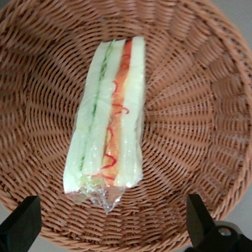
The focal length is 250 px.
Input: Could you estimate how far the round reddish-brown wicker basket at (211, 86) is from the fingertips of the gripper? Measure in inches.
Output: 6.3 inches
